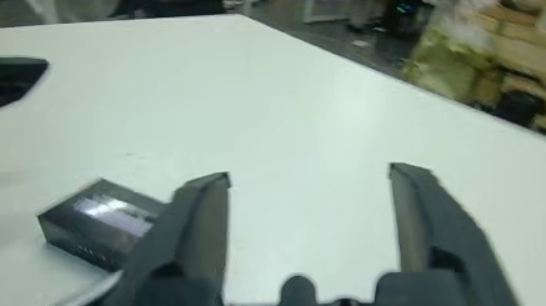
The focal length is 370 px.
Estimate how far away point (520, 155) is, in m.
0.470
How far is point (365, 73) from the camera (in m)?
0.656
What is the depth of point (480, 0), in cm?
228.5
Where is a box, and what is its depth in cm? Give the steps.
Pixel: (101, 221)
Endpoints: (80, 256), (114, 184)
Span in pixels = sqrt((114 - 80)^2 + (256 - 184)^2) = 80 px
Physical span: about 5.8 cm
Depth = focal length * physical span / span in pixels = 370 * 5.8 / 80 = 26.8 cm
